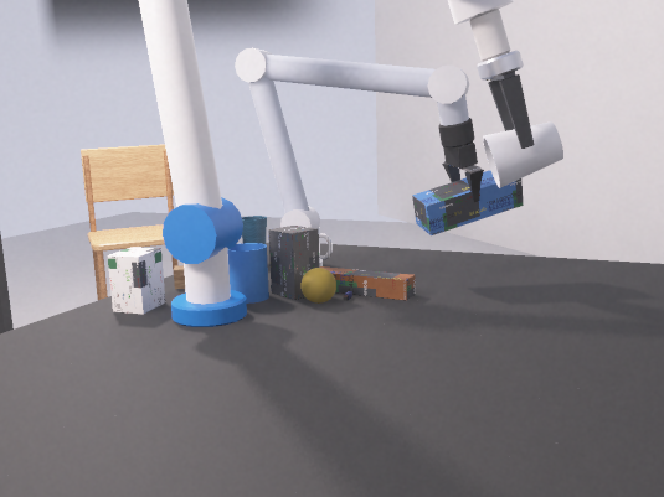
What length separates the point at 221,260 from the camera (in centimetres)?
116.1

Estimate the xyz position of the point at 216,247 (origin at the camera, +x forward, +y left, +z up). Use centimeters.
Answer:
(111.9, 19.3, 0.2)

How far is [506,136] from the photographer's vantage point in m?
0.983

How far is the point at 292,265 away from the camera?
129.4 centimetres

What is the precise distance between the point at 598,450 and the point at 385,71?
0.839 meters

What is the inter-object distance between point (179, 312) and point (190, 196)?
0.203 meters

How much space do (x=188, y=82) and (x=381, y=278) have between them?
505 millimetres

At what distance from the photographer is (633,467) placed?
0.678 metres

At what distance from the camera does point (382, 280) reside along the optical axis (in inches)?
51.02

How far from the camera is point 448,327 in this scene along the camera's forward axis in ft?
3.660

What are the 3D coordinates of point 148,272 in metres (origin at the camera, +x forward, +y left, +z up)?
(1.240, 0.344, -0.044)

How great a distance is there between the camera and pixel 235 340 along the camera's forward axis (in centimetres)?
107.2

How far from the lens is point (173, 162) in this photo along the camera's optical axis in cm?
112.6

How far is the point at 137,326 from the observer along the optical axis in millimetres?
1154

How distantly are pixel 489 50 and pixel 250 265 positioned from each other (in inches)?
22.49

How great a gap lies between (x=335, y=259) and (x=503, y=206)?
44.2 cm

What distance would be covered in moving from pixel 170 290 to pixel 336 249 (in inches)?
20.76

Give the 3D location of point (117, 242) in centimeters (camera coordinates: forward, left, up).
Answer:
(282.6, 92.0, 2.7)
